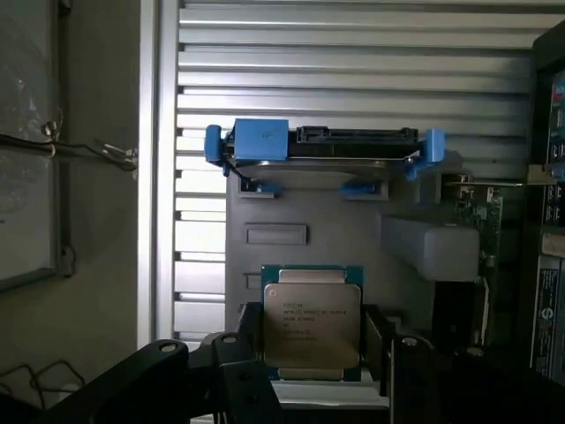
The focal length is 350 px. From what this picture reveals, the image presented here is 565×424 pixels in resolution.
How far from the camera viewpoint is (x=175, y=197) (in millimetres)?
337

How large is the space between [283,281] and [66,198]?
1.26 meters

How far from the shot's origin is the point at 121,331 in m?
1.18

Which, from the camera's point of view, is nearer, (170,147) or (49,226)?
(170,147)

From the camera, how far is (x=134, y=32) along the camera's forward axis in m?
1.12

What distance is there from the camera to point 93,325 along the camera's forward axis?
1.19 m

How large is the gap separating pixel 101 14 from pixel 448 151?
49.28 inches

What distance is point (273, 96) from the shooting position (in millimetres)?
328

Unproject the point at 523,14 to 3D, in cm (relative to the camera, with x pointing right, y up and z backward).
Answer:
(22.2, 18.5, -31.6)

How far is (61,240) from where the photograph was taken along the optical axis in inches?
45.24

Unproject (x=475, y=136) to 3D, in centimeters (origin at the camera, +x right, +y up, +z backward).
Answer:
(18.1, 7.5, -32.3)

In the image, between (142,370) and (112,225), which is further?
(112,225)

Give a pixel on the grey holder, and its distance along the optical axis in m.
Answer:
(283, 221), 0.323 m

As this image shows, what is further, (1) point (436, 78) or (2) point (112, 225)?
(2) point (112, 225)

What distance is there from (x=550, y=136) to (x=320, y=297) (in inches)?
11.32

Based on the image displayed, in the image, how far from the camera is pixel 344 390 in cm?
33.1

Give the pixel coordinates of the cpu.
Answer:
[311,321]

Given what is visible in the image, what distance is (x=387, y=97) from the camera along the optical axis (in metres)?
0.32

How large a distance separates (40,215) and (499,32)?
1214 millimetres
